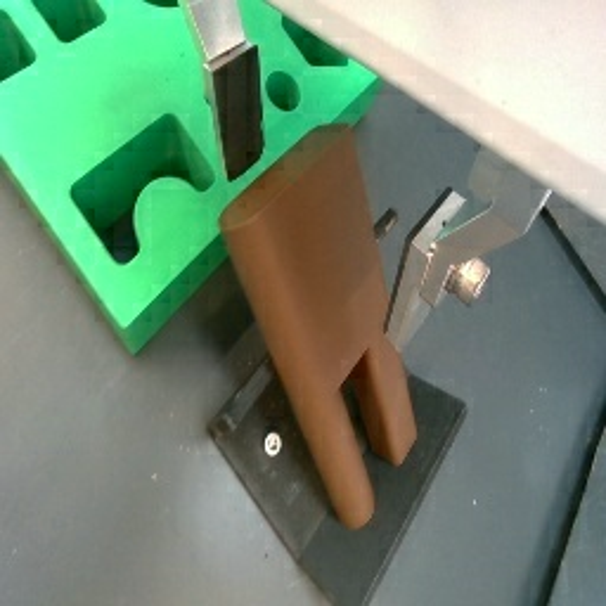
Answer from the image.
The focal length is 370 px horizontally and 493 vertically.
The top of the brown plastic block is 0.114 meters above the tabletop.
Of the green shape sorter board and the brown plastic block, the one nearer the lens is the brown plastic block.
